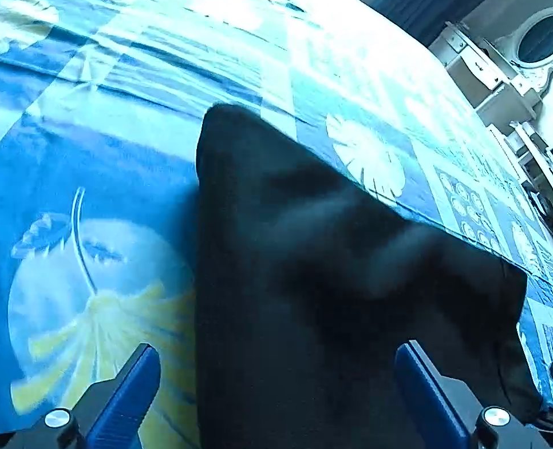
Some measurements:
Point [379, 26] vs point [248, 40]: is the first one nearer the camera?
no
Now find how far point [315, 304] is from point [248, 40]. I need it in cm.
38.2 centimeters
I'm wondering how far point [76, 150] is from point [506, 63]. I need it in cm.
310.6 centimeters
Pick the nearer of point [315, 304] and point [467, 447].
point [467, 447]
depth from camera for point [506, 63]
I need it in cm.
220.2 centimeters
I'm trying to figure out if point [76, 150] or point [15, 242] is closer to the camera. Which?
point [15, 242]
